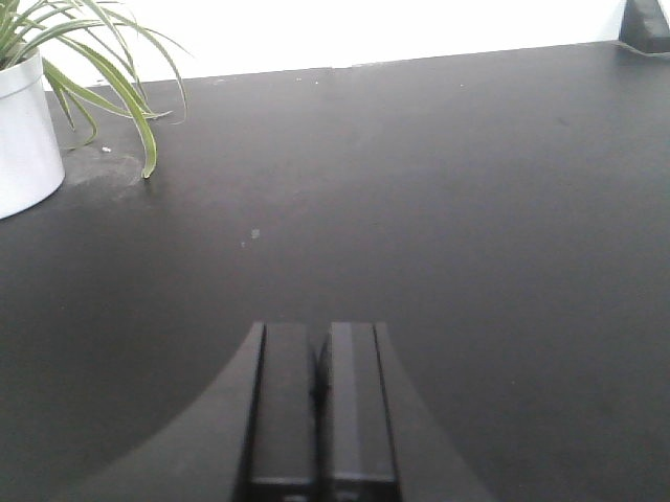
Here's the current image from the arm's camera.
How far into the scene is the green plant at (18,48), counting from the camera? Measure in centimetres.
The z-distance from the camera to the green plant at (18,48) is 48 cm.
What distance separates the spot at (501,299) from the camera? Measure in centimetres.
Looking through the camera, the spot at (501,299) is about 33 cm away.
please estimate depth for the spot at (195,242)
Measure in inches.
The distance between the lens and the spot at (195,242) is 17 in.
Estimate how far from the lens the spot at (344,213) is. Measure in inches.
In this image, the depth of the spot at (344,213) is roughly 18 in.
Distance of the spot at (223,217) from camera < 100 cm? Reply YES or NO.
YES
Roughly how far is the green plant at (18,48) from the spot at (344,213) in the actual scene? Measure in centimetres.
The real-world distance between the green plant at (18,48) and the spot at (344,213) is approximately 34 cm.
